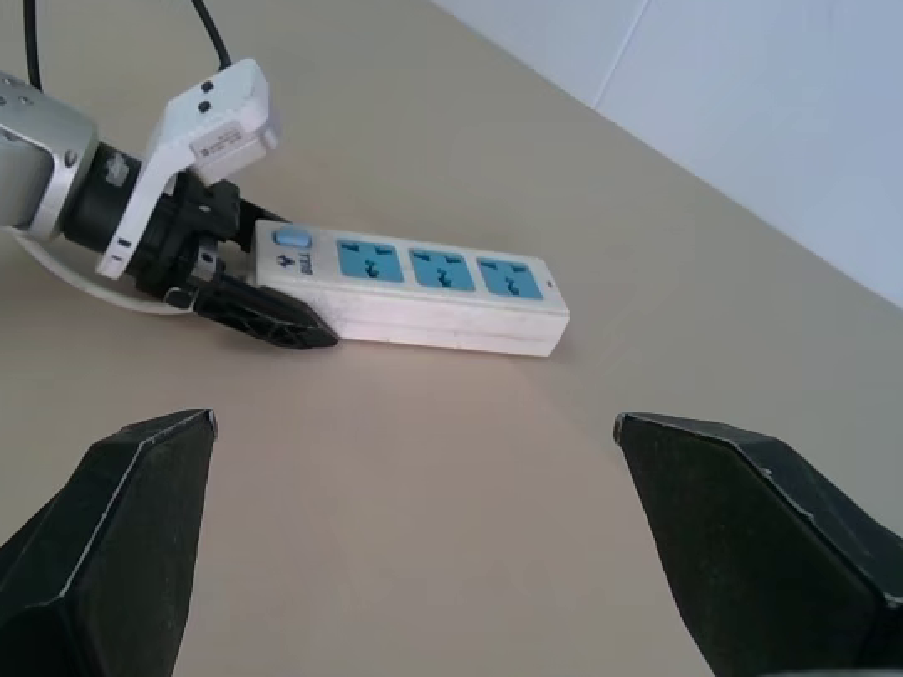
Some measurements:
Jaw opening for the white power strip at <376, 287> (mm)? Number only.

57

How long is it, the white power strip at <376, 287> (mm)? Number only.

174

How much is the distance from the blue switch at <290, 237> to the white power strip at <376, 287> (mm)? Number only.

53

